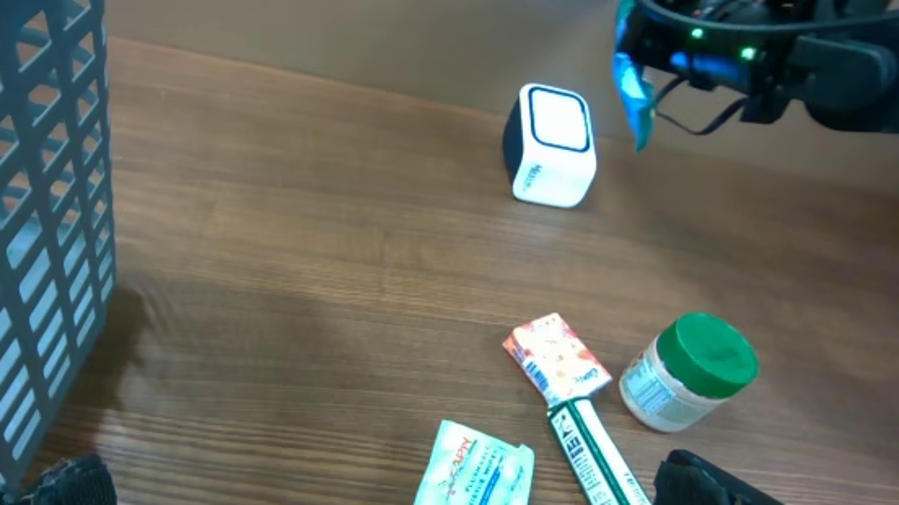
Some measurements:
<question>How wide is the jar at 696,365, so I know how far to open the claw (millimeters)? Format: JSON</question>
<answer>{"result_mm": 63}</answer>
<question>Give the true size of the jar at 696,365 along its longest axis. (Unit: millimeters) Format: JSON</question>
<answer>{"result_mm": 98}</answer>
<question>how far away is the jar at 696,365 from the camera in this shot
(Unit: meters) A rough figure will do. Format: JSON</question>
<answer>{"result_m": 0.37}</answer>
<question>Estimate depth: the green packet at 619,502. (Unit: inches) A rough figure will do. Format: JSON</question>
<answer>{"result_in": 14}</answer>
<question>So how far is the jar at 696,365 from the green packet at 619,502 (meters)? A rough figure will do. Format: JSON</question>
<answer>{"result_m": 0.11}</answer>
